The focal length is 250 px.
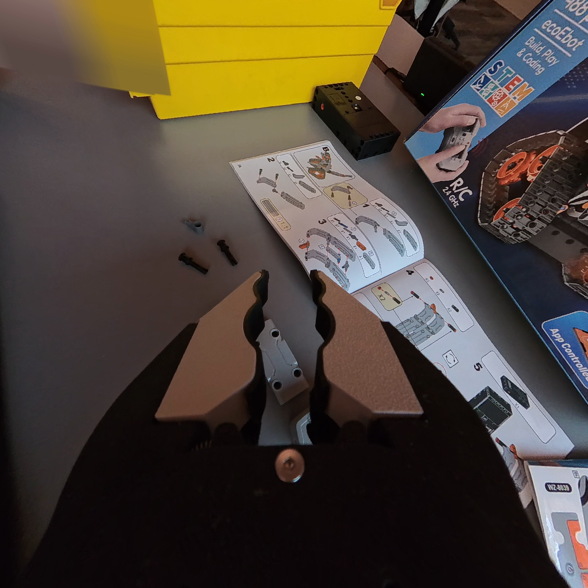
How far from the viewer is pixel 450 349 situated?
205 mm

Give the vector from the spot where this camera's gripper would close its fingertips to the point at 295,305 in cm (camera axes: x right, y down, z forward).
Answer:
(0.3, 2.3, 4.9)

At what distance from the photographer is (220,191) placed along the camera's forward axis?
238 mm

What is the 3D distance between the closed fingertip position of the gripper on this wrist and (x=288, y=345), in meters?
0.06

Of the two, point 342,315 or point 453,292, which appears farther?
point 453,292

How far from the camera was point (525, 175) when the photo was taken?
0.657 ft

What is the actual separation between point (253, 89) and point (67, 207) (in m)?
0.22

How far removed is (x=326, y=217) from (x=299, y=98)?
0.20 metres

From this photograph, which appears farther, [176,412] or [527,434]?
[527,434]

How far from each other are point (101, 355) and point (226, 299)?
0.390 ft

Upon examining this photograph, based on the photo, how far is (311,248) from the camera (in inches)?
8.24

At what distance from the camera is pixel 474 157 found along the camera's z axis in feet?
0.74

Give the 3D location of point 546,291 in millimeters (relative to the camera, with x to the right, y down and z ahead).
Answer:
(196, -2, 191)

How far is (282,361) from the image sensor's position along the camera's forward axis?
178mm

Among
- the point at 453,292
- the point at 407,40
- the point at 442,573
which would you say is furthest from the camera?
the point at 407,40

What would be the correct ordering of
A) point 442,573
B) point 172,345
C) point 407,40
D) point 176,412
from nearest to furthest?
point 442,573 < point 176,412 < point 172,345 < point 407,40

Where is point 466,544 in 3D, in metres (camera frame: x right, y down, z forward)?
(0.028, 0.041, 0.040)

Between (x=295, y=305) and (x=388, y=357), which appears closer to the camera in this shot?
(x=388, y=357)

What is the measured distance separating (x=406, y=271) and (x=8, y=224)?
0.33m

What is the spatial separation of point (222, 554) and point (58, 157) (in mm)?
318

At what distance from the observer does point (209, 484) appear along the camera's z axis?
0.05 metres

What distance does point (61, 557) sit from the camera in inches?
1.66

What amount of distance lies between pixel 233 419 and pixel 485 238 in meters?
0.26

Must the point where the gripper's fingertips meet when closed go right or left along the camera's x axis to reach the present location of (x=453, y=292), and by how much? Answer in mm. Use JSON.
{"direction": "right", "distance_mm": 148}

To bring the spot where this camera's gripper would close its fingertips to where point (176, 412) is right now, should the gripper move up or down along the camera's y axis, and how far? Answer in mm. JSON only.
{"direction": "down", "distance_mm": 44}

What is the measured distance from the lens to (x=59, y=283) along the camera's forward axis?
6.98 inches

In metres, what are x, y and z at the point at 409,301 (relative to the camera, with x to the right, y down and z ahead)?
(0.100, 0.007, 0.214)
